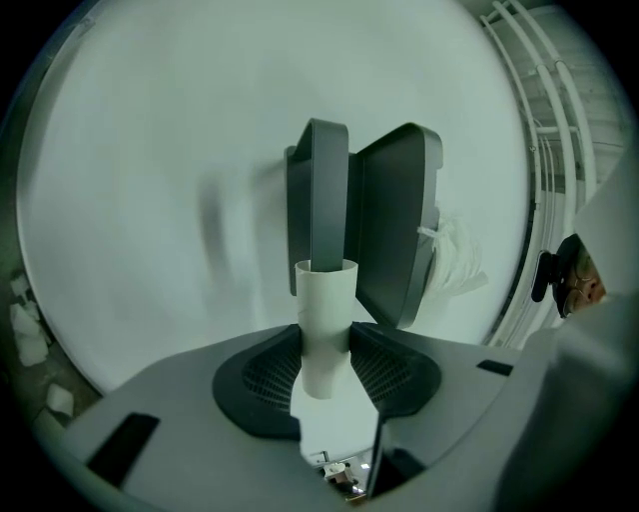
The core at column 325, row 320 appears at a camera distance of 3.2 in.
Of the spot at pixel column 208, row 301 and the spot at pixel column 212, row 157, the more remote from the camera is the spot at pixel column 208, row 301.
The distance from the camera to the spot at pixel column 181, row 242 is 4.7 in.
